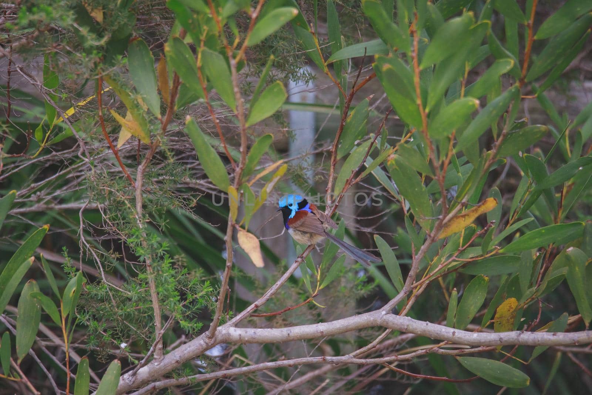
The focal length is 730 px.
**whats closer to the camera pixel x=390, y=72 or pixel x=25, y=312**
Pixel x=390, y=72.

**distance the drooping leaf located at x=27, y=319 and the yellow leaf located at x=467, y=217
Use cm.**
About 48.8 centimeters.

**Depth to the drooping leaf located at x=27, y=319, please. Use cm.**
About 79.6 centimeters.

